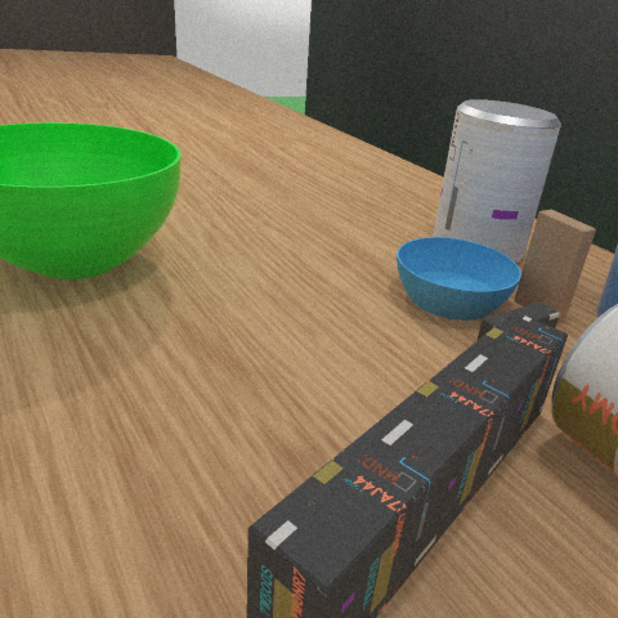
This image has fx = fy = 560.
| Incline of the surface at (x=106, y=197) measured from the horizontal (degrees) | 87 |
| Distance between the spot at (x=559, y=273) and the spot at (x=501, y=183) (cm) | 8 |
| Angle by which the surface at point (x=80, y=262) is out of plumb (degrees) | 41 |
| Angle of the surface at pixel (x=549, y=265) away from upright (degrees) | 0 |
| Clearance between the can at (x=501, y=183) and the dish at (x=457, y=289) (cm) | 2 |
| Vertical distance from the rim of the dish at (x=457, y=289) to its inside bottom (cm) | 2 |
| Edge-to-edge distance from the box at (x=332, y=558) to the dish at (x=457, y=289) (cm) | 6 |
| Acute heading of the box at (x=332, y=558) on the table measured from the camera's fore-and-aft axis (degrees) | 40 |
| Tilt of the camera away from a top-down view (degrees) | 60 |
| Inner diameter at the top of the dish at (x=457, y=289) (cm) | 8 |
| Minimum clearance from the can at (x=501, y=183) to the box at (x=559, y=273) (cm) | 4 |
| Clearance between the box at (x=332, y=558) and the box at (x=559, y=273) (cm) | 9 |
